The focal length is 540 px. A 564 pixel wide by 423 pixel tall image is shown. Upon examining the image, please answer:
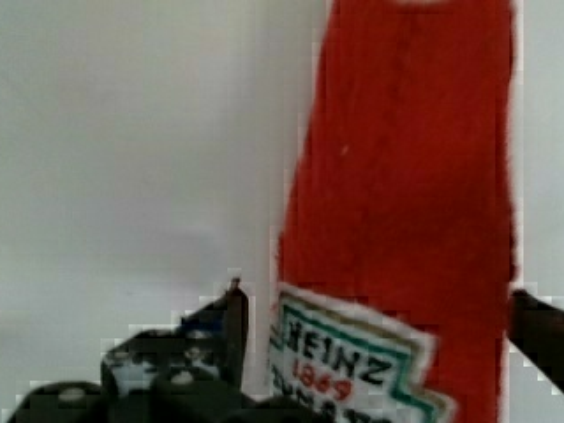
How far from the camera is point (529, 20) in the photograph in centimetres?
18.0

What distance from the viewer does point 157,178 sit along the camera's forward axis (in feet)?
0.594

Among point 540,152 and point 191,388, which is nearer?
point 191,388

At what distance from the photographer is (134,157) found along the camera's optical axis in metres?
0.180

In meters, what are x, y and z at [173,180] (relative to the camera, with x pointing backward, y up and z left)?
(-0.181, 0.010, 0.036)

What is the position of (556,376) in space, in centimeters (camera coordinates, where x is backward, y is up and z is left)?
(-14.6, -4.3, -7.2)

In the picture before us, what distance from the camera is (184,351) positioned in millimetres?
114

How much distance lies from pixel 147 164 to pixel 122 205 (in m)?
0.016

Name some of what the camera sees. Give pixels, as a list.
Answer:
- ketchup [409, 177]

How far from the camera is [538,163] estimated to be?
18.4 cm

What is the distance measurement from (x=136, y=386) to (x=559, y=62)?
16.5 cm

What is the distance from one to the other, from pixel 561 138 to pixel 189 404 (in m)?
0.153

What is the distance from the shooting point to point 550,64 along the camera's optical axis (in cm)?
18.2

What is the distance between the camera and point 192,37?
0.582ft

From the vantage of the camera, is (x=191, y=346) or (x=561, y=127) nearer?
(x=191, y=346)

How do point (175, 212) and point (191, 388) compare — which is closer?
point (191, 388)

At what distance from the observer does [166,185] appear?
7.14 inches

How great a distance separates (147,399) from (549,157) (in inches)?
5.93
